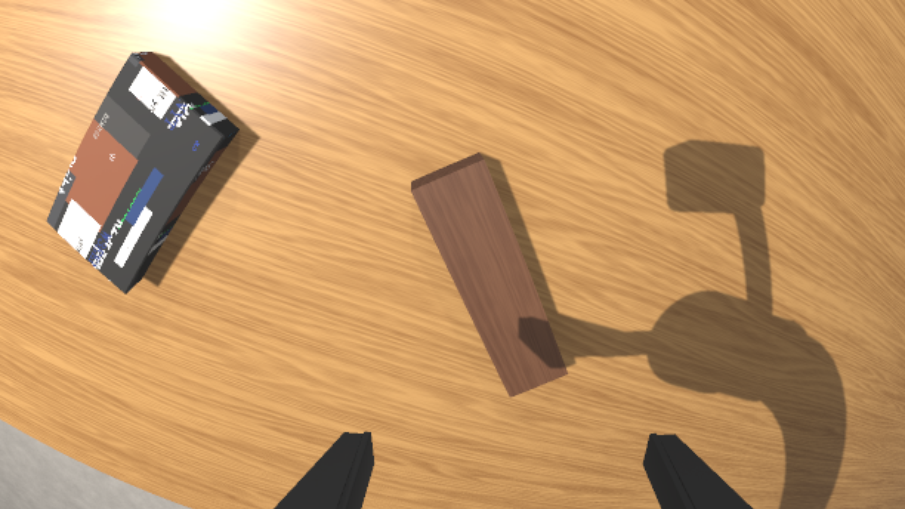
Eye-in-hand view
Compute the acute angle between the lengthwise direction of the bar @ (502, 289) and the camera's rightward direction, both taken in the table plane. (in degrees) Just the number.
67
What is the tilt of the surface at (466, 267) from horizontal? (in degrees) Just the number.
0
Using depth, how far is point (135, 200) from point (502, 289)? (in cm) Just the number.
18
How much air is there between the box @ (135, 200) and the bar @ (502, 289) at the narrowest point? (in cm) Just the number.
9
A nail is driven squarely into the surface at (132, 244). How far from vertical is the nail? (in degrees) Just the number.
0
